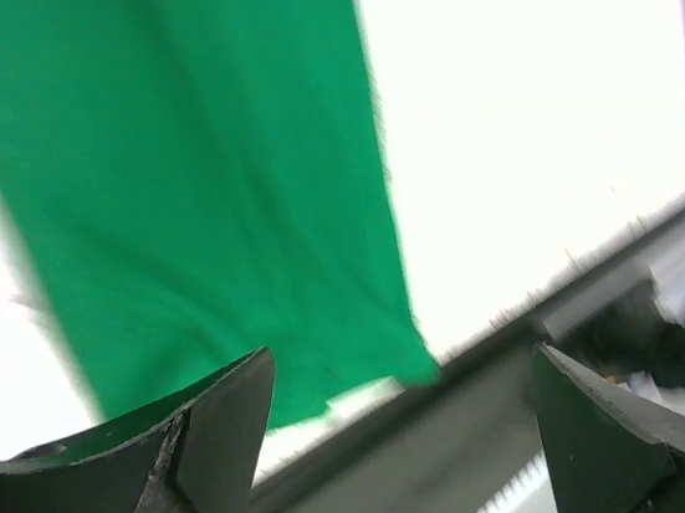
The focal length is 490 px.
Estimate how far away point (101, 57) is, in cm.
22.1
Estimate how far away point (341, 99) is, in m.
0.296
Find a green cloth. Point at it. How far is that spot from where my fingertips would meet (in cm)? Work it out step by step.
Where the fingertips would meet: pixel (399, 360), depth ~ 14.9 cm
Green cloth: pixel (192, 173), depth ~ 24.9 cm
Forward = object depth - fingertip depth = 24.9 - 14.9 = 10.0 cm
Right of the fingertips ~ -10.7 cm
Down from the fingertips ~ -8.4 cm
Distance = sqrt(forward**2 + right**2 + down**2) = sqrt(10.0**2 + (-10.7)**2 + (-8.4)**2) = 16.9 cm
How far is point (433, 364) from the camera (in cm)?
36.0
